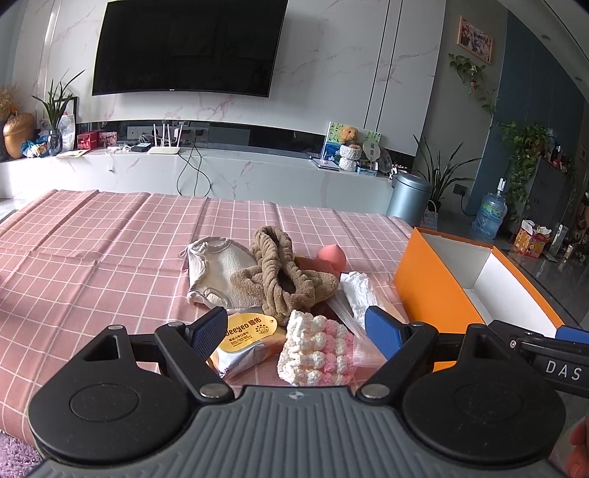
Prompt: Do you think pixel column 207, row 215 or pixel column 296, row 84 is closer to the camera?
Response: pixel column 207, row 215

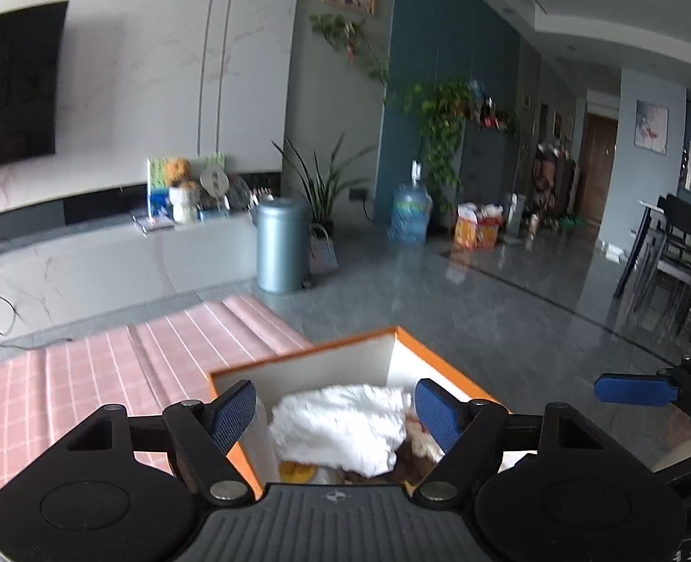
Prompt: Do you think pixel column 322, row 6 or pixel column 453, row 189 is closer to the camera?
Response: pixel column 322, row 6

